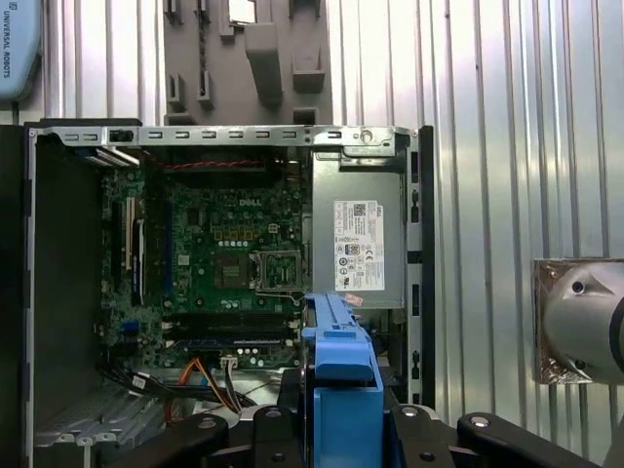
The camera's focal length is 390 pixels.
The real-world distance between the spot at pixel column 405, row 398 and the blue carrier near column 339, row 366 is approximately 24.0 cm.
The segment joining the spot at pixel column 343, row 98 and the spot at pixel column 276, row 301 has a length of 27.2 cm.
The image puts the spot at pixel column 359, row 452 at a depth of 11.6 cm.
